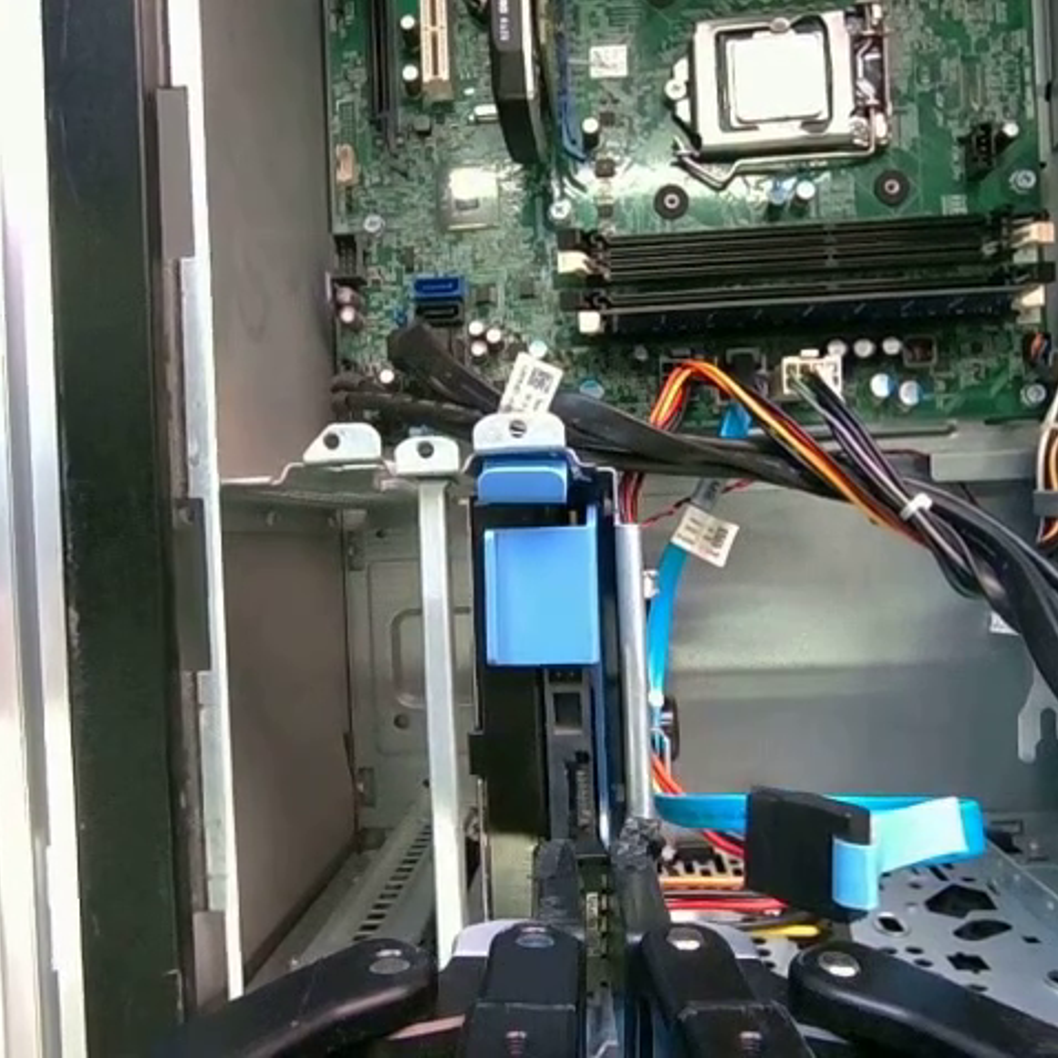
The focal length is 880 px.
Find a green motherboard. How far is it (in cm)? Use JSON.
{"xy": [434, 200], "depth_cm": 30.9}
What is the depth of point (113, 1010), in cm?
15.5
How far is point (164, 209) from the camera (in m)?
0.159
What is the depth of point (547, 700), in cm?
17.1
